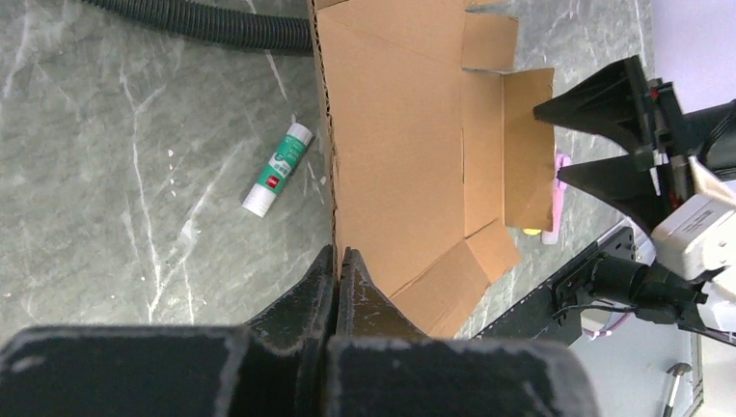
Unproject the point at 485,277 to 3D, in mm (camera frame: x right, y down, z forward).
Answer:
(122, 71, 434)

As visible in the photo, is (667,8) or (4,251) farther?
(667,8)

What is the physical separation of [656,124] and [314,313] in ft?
1.066

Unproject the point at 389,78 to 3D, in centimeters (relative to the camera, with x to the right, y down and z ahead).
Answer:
(1.6, -10.0, 32.1)

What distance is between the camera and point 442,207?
0.385 meters

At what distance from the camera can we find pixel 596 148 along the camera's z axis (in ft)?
1.944

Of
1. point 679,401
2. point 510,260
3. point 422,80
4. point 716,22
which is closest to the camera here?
point 422,80

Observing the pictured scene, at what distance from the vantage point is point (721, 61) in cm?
62.8

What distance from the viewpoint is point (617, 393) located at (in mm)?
720

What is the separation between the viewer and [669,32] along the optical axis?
2.169ft

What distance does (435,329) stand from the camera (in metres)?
0.359

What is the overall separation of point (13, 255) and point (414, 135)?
0.297m

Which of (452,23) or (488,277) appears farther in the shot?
(488,277)

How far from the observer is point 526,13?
482mm

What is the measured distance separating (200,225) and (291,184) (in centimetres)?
8.2

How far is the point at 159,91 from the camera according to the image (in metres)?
0.296

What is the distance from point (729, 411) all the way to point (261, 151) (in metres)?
1.165

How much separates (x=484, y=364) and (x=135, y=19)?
0.334 meters

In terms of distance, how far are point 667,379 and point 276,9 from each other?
0.963 m

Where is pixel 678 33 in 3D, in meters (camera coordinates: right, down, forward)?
(0.486, -0.274, 0.652)

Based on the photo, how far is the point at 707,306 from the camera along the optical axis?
47.2 centimetres

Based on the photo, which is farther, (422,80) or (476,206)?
(476,206)

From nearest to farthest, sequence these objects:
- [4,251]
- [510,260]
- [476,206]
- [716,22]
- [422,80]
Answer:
[4,251] → [422,80] → [476,206] → [510,260] → [716,22]
